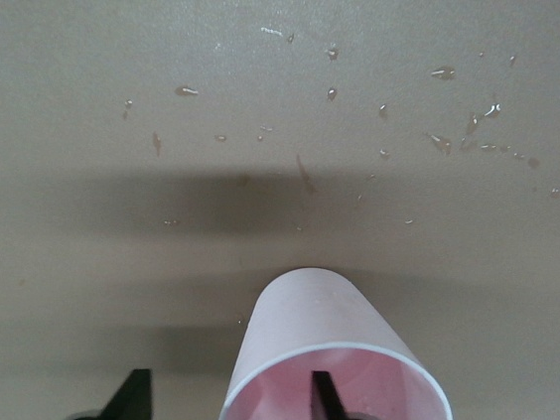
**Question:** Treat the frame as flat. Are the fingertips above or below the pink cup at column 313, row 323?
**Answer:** below

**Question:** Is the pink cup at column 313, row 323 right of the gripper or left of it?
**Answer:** right

